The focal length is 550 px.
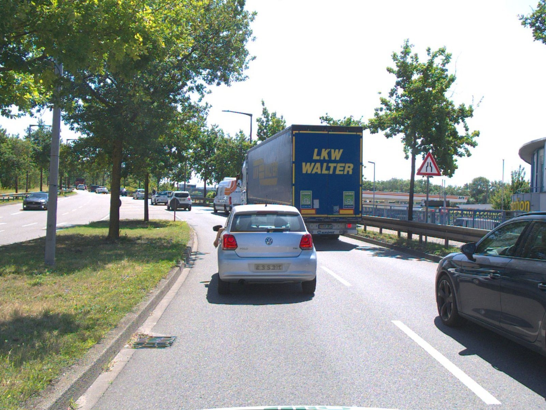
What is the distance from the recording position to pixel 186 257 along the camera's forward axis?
13.6 m

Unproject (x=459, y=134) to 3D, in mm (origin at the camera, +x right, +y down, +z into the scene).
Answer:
(6694, -2406, 19674)

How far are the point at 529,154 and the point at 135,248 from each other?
30016 millimetres

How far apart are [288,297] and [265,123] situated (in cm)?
3562

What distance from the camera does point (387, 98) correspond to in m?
20.4

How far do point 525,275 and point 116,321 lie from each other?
14.3ft

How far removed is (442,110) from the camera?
18.1 meters

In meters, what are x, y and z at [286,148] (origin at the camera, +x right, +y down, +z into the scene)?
(0.50, -1.94, 19.94)

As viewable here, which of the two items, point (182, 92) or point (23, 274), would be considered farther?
point (182, 92)

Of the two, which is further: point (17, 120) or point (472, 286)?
point (17, 120)

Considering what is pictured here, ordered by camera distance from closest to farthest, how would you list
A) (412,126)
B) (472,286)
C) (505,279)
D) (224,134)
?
(505,279)
(472,286)
(412,126)
(224,134)

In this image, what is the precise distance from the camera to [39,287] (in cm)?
921

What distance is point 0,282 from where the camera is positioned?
9.58m

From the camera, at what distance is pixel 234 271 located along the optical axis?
28.5ft

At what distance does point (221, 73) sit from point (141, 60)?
8.22 metres

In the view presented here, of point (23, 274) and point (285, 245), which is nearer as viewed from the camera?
point (285, 245)

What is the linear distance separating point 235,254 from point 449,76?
13.0 metres

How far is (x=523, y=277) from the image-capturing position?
518 cm

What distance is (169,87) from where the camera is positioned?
1619 centimetres

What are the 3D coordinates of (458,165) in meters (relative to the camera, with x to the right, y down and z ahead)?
(6.97, -1.40, 20.65)

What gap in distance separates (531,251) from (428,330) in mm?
1906

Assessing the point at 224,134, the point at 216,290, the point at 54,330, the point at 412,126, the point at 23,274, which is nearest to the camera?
the point at 54,330

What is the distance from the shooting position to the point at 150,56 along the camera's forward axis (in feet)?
25.4
